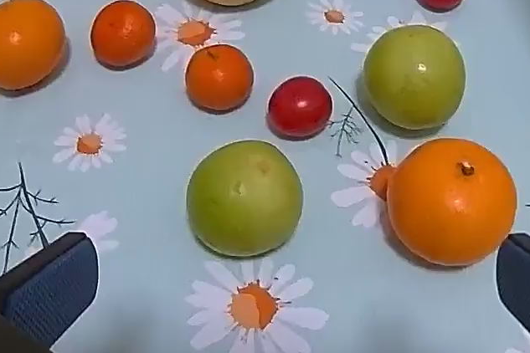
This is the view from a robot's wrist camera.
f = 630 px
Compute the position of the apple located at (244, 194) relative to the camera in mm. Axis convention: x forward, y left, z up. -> (266, 20, -45)
